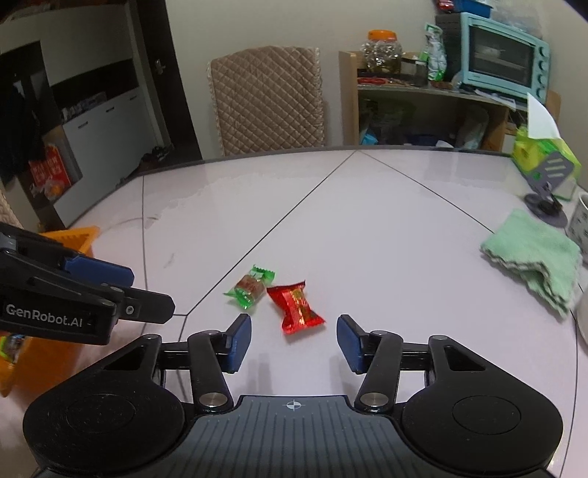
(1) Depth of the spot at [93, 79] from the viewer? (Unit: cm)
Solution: 161.3 cm
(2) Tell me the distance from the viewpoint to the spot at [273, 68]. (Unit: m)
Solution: 0.847 m
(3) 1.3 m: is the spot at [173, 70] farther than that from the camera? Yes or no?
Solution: yes
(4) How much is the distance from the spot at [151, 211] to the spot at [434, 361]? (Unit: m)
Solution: 0.430 m
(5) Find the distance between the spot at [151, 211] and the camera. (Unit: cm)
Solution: 39.1 cm
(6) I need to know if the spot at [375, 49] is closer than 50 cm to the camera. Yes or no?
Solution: no
